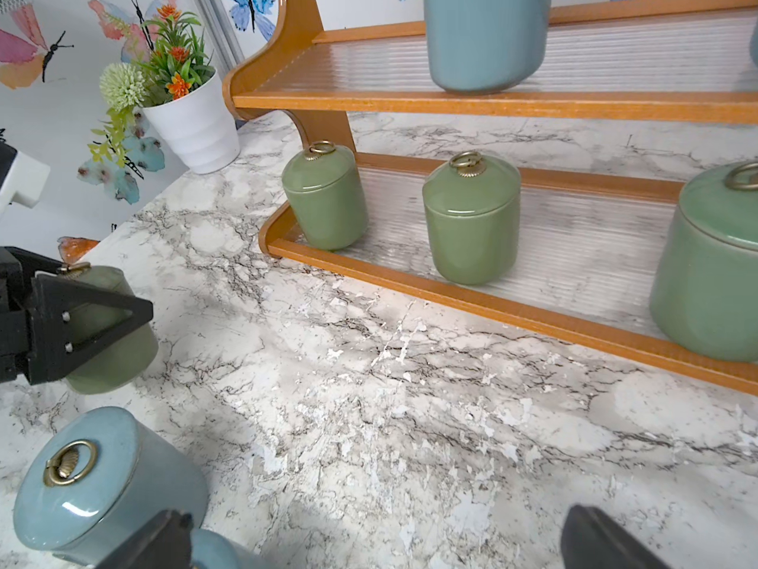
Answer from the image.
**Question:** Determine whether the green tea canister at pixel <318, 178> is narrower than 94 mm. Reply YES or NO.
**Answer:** YES

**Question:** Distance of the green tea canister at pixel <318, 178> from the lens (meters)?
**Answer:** ~0.364 m

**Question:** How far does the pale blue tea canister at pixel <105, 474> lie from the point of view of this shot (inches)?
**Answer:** ~8.9 in

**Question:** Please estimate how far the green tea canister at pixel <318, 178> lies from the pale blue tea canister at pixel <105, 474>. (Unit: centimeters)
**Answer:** ~26.4 cm

